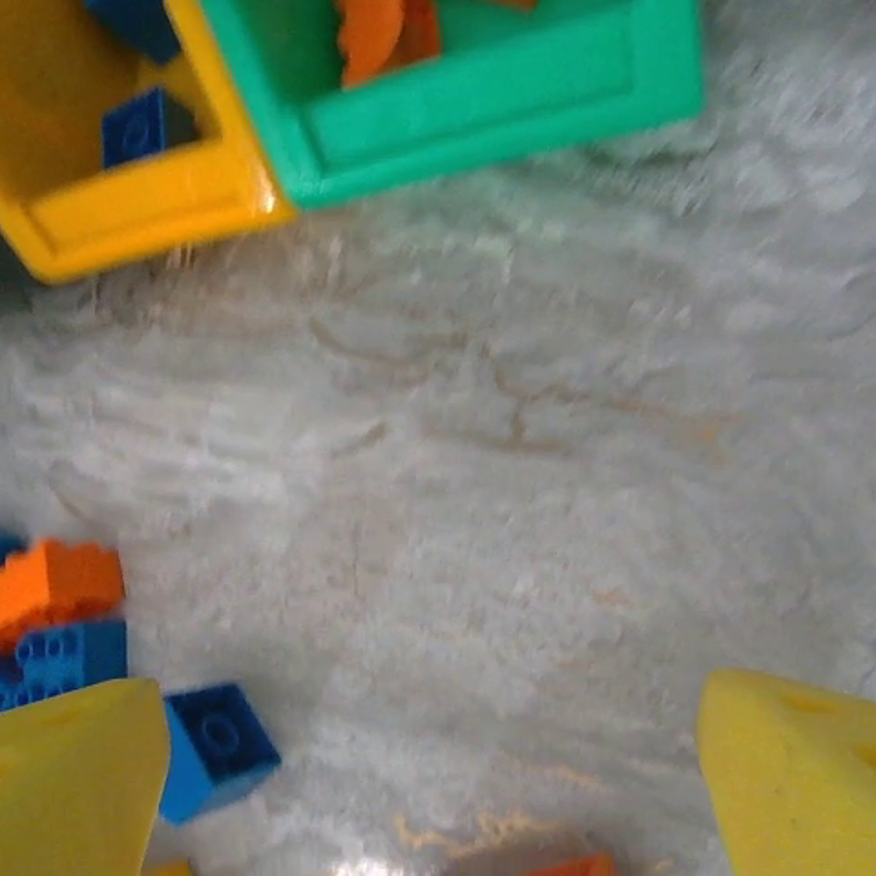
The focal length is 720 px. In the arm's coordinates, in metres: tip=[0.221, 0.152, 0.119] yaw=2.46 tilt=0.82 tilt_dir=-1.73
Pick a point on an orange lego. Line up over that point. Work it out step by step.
Orange lego: at (50, 584)
Spot straight below the gripper: (622, 662)
Offset right in the picture ≈ -0.183 m
Offset up in the picture ≈ 0.024 m
Picture right, in the arm's axes = (cos(yaw), sin(yaw)) = (cos(2.46), sin(2.46)) = (-0.777, 0.630)
Picture up, in the arm's axes = (-sin(yaw), cos(yaw)) = (-0.630, -0.777)
Move = offset right · picture right + offset up · picture up = -0.183 · (-0.777, 0.630) + 0.024 · (-0.630, -0.777) = (0.127, -0.134) m
Goal = tip + move = (0.221, 0.152) + (0.127, -0.134) = (0.348, 0.018) m
Length of the move = √(0.127² + (-0.134)²) = 0.185 m
Lined up already (within 0.02 m)? 0.185 ≥ 0.02, so no
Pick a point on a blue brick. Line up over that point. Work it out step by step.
Blue brick: at (225, 756)
Spot straight below the gripper: (622, 662)
Offset right in the picture ≈ -0.116 m
Offset up in the picture ≈ -0.028 m
Picture right, in the arm's axes = (cos(yaw), sin(yaw)) = (cos(2.46), sin(2.46)) = (-0.777, 0.630)
Picture up, in the arm's axes = (-sin(yaw), cos(yaw)) = (-0.630, -0.777)
Move = offset right · picture right + offset up · picture up = -0.116 · (-0.777, 0.630) + (-0.028) · (-0.630, -0.777) = (0.108, -0.051) m
Goal = tip + move = (0.221, 0.152) + (0.108, -0.051) = (0.329, 0.101) m
Length of the move = √(0.108² + (-0.051)²) = 0.119 m
Lined up already (within 0.02 m)? 0.119 ≥ 0.02, so no
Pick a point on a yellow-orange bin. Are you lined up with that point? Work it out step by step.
Yellow-orange bin: at (22, 81)
Spot straight below the gripper: (622, 662)
Offset right in the picture ≈ -0.188 m
Offset up in the picture ≈ 0.207 m
Picture right, in the arm's axes = (cos(yaw), sin(yaw)) = (cos(2.46), sin(2.46)) = (-0.777, 0.630)
Picture up, in the arm's axes = (-sin(yaw), cos(yaw)) = (-0.630, -0.777)
Move = offset right · picture right + offset up · picture up = -0.188 · (-0.777, 0.630) + 0.207 · (-0.630, -0.777) = (0.016, -0.279) m
Goal = tip + move = (0.221, 0.152) + (0.016, -0.279) = (0.237, -0.127) m
Length of the move = √(0.016² + (-0.279)²) = 0.279 m
Lined up (within 0.02 m)? 0.279 ≥ 0.02, so no
